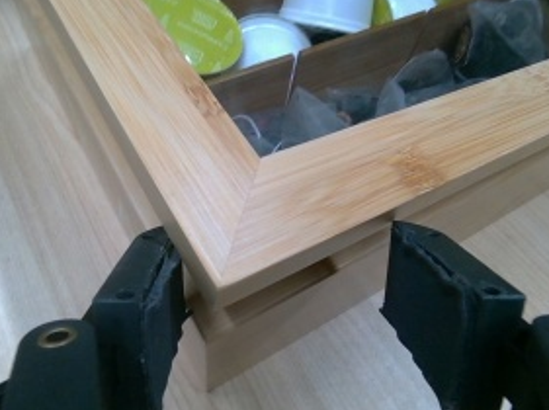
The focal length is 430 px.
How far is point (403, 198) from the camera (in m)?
0.090
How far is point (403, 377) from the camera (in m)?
0.175
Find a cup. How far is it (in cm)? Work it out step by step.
Pixel: (327, 8)
Opposite edges: (280, 10), (372, 10)
Apparent span = 372 - 280 = 92 px
True span ≈ 4.3 cm
Depth = focal length × true span / apparent span = 430 × 4.3 / 92 = 20.1 cm
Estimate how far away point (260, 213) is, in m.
0.084
